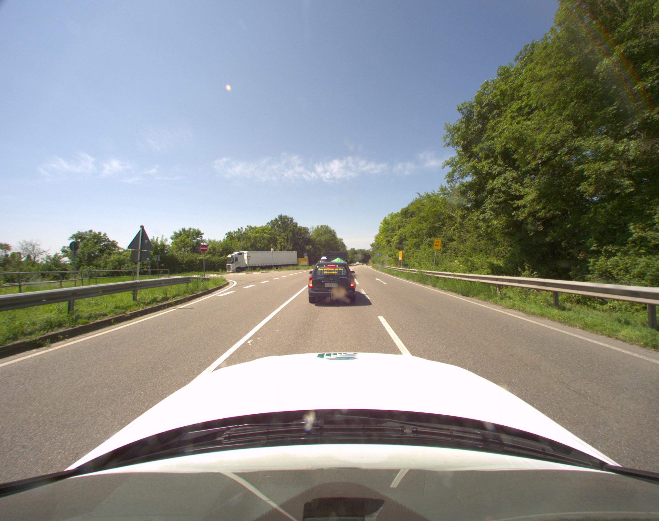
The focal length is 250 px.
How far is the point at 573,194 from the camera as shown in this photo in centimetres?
909

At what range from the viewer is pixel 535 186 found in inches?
359

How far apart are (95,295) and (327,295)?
6.25 meters

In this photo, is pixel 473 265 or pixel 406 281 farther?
pixel 406 281

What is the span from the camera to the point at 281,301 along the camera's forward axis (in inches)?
353

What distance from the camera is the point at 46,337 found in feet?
15.5

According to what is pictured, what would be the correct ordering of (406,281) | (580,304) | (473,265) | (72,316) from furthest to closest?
(406,281) → (473,265) → (580,304) → (72,316)

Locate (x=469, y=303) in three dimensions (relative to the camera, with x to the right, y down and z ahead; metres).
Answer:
(4.53, 1.45, 8.26)

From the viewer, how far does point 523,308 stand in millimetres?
6824

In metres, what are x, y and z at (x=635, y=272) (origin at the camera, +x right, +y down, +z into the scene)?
(8.24, 0.37, 6.74)

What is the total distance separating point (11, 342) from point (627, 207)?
50.9 ft

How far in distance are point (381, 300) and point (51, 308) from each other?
9.33 meters

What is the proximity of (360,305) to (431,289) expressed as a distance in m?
5.51

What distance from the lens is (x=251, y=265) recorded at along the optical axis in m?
47.4

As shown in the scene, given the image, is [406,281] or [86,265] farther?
[86,265]

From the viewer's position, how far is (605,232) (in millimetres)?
8246

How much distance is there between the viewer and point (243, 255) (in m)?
46.7

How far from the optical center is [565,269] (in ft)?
37.2

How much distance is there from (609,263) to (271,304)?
10.8 m

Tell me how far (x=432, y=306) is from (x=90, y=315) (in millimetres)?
9142

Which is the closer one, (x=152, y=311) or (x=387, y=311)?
(x=387, y=311)

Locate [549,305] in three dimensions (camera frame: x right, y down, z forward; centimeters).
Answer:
(585, 124, 670)

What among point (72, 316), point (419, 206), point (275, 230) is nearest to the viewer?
point (72, 316)
